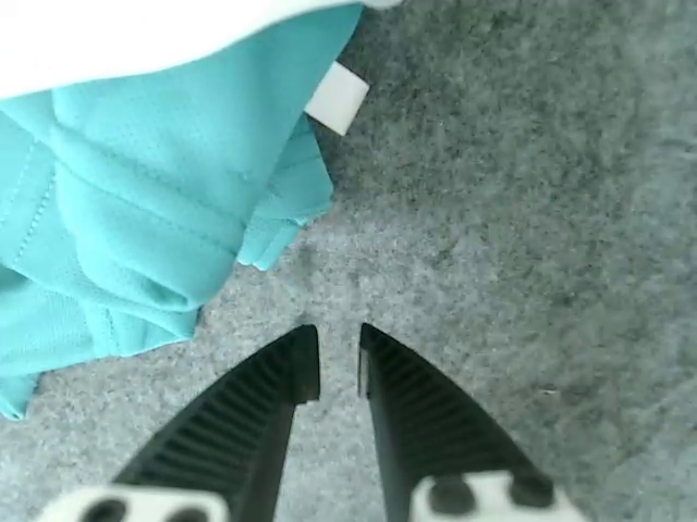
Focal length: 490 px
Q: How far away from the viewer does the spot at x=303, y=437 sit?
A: 18.6 cm, roughly.
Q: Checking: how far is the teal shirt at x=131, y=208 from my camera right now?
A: 9.5 cm or so.
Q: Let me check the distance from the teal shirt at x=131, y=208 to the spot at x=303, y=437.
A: About 12.2 cm.
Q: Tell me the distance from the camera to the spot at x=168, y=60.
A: Maybe 8.0 cm.
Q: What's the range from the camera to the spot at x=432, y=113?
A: 14.5 cm.
